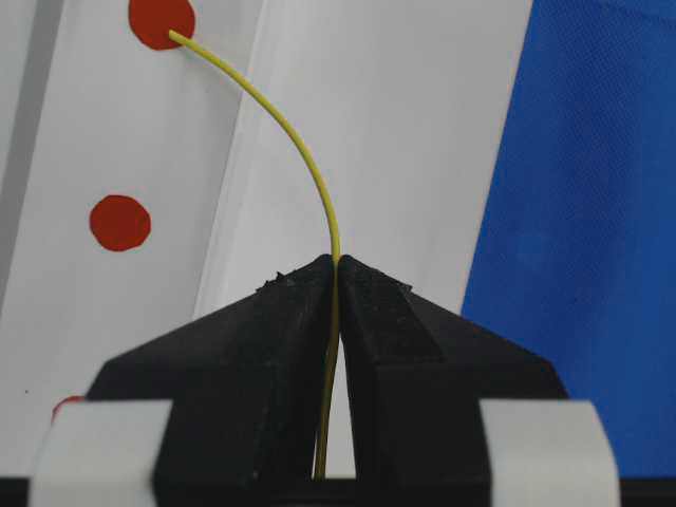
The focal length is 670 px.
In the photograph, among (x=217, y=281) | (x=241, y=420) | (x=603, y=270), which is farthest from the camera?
(x=603, y=270)

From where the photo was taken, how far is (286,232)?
0.223 meters

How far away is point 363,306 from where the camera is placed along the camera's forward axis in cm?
11.5

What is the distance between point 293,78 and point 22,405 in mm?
130

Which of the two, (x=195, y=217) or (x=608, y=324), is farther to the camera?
(x=608, y=324)

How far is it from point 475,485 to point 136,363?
39 millimetres

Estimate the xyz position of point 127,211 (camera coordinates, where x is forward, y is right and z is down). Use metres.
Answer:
(0.193, -0.057, -0.011)

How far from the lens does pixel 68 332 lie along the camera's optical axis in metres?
0.196

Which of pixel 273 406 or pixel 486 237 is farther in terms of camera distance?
pixel 486 237

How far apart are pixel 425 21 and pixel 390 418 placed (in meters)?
0.181

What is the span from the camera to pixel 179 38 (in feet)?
0.610

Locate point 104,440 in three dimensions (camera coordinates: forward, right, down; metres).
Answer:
(0.066, -0.022, 0.019)

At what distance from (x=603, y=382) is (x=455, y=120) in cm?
10.9

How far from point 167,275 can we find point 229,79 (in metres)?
0.059

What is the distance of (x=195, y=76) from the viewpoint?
191 mm

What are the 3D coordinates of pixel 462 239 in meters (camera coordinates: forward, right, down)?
(0.230, 0.046, -0.003)

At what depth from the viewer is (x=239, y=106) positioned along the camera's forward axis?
0.639 ft

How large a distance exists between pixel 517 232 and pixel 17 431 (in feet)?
0.566

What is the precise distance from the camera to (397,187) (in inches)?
8.88

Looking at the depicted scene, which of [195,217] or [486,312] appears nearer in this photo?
[195,217]

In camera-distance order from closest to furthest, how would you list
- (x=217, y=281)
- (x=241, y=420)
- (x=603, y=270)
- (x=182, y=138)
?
(x=241, y=420), (x=182, y=138), (x=217, y=281), (x=603, y=270)

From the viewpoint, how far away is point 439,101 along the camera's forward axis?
0.225m

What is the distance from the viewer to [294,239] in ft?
0.732
